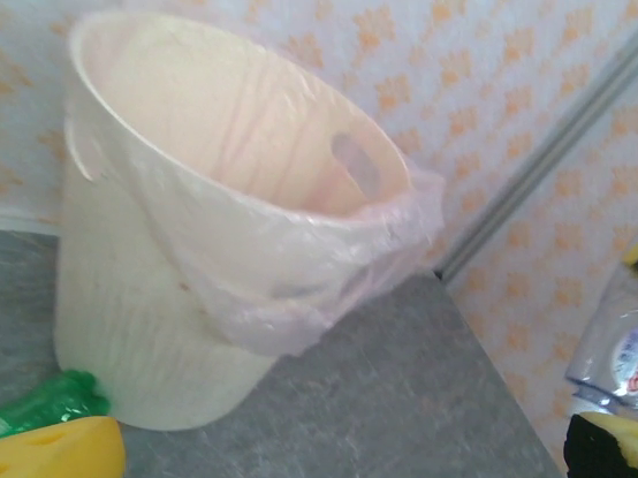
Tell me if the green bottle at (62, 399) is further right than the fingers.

no

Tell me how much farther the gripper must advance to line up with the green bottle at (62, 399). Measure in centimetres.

21 cm

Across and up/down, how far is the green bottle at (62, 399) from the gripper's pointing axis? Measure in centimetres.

left by 22 cm, down by 18 cm

